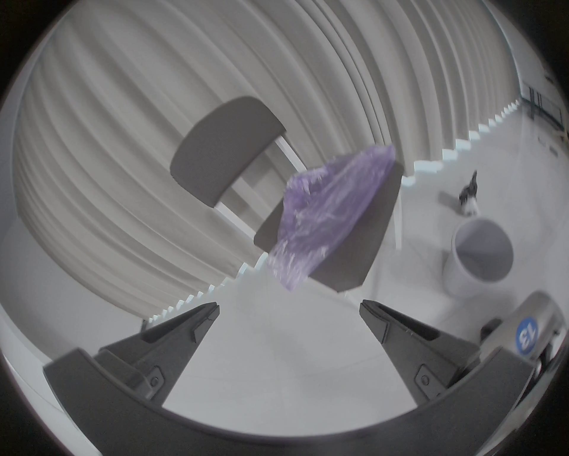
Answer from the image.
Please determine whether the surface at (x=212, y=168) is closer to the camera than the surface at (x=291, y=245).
no
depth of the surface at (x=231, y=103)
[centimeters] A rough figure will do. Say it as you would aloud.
forty centimetres
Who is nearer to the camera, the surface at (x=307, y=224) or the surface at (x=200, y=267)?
the surface at (x=307, y=224)
